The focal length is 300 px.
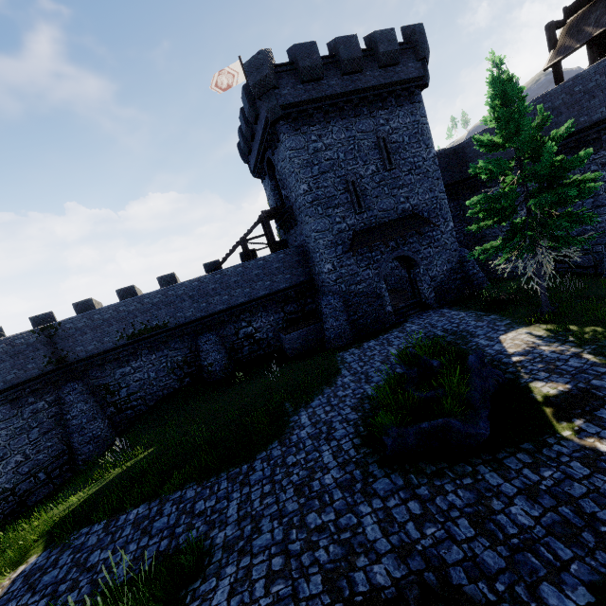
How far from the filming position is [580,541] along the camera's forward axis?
16.0ft

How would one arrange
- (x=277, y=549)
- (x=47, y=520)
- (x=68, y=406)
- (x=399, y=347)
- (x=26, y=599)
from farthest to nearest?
(x=68, y=406) > (x=399, y=347) > (x=47, y=520) > (x=26, y=599) > (x=277, y=549)

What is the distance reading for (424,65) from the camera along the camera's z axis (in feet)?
61.9

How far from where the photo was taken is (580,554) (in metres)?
4.72

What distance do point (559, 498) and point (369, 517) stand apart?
3492mm

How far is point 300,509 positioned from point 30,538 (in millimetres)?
10036

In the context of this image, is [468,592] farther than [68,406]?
No

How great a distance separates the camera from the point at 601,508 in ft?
17.2

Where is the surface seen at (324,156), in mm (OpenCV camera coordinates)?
(1285, -8826, 18281)

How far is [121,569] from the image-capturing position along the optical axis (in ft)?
23.8

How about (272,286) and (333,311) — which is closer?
(333,311)

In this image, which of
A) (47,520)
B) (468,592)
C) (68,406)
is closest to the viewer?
(468,592)

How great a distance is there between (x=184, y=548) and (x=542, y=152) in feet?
54.0

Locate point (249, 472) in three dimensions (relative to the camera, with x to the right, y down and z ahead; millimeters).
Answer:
(-1626, 5138, 9211)

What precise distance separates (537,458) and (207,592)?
7.02 m

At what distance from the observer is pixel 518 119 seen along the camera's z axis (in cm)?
1118

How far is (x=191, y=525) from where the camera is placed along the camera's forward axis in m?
7.87

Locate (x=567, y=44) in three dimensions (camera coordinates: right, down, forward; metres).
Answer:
(13.57, -13.28, 15.54)

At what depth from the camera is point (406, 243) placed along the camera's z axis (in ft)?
65.8

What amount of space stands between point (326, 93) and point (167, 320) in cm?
1682

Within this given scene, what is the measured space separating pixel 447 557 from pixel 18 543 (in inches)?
502

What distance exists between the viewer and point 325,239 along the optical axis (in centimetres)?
1864

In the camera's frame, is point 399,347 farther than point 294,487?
Yes
